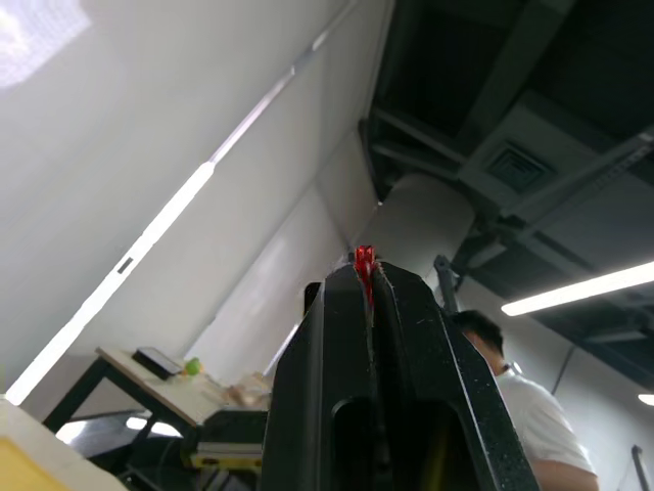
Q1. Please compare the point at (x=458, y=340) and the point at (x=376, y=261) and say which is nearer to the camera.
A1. point at (x=458, y=340)

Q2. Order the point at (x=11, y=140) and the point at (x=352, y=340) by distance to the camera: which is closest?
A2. point at (x=352, y=340)

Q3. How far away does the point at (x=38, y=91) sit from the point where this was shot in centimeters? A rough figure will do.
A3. 84

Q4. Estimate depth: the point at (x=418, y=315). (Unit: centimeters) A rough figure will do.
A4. 7

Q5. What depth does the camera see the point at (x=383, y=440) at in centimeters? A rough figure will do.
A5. 7

